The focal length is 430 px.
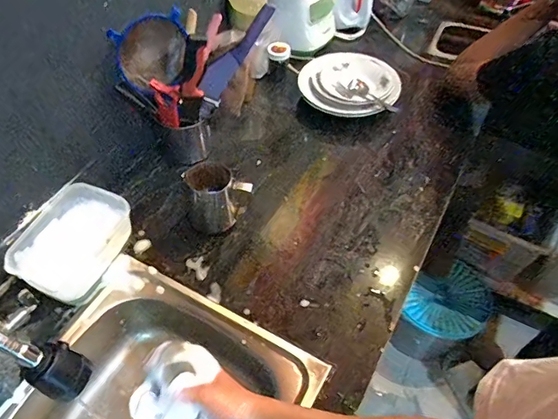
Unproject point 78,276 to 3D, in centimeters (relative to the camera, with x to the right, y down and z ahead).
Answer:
(-33.7, 11.4, 68.8)

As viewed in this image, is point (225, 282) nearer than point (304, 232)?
Yes

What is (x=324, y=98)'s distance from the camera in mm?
988

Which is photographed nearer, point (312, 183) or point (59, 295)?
point (59, 295)

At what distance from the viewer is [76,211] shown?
735 millimetres

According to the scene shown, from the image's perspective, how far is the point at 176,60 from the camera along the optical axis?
790 mm

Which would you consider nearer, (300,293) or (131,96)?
(300,293)

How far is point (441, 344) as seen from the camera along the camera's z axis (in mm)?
1554

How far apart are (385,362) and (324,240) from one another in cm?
95.1

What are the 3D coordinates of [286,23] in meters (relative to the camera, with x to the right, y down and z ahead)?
(0.015, -0.455, 1.107)

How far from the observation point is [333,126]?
42.62 inches

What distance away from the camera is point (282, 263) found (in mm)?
776

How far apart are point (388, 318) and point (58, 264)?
1.804 ft

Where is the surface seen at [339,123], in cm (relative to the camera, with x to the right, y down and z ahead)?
(14.0, -20.2, 106.4)

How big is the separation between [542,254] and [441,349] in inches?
17.62

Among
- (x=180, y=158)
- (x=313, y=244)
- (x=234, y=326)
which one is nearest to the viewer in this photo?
(x=234, y=326)

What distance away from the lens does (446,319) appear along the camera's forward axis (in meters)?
1.37

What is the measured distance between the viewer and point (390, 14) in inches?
52.33

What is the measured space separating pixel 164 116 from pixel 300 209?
1.041 feet

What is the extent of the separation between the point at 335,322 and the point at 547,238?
1198 millimetres

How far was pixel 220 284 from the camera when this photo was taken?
0.73m

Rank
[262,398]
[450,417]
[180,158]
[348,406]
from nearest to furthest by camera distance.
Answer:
[262,398] < [348,406] < [180,158] < [450,417]

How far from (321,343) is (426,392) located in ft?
3.42
